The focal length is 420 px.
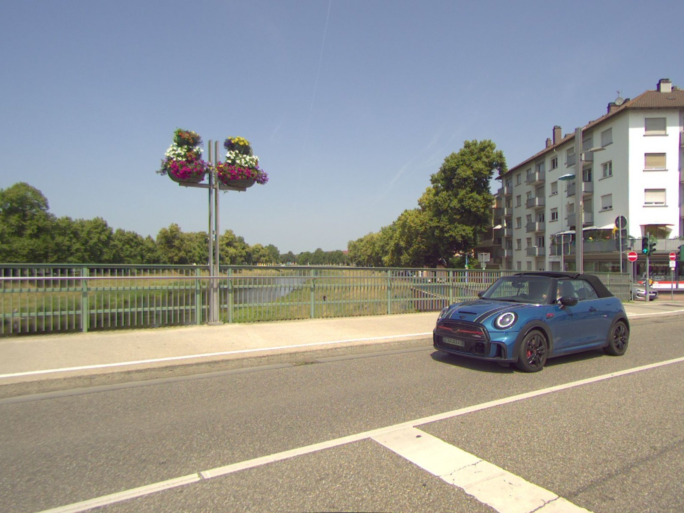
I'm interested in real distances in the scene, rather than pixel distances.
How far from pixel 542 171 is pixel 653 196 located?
1539 centimetres

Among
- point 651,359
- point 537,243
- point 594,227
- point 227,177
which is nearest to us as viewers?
point 651,359

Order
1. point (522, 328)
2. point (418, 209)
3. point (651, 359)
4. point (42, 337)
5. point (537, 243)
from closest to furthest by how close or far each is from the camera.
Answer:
point (522, 328)
point (651, 359)
point (42, 337)
point (537, 243)
point (418, 209)

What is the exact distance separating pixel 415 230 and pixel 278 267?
5286cm

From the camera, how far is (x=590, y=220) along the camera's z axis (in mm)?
39704

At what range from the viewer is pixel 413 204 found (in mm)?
70427

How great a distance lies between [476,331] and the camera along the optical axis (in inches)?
274

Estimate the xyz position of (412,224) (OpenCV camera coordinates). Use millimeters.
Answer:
(10256, -4421, 60718)

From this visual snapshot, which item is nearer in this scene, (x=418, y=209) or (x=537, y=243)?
(x=537, y=243)

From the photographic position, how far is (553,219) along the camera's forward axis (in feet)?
153

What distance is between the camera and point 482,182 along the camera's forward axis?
179ft

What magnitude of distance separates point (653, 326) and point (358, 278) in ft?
26.1

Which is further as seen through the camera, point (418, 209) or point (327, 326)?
point (418, 209)

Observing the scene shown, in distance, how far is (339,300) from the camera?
1125 centimetres

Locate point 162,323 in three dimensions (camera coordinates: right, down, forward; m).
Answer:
(-3.88, 1.39, 9.17)

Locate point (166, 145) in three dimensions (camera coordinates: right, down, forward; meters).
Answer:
(-3.67, -2.22, 8.89)

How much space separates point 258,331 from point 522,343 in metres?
4.86

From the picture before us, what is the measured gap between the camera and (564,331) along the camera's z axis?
6688 millimetres

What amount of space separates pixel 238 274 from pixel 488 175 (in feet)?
164

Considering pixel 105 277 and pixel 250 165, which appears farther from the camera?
pixel 250 165

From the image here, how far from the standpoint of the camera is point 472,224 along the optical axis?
53196 mm

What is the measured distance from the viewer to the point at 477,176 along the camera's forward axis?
2113 inches

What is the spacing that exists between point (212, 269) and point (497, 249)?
5715 centimetres
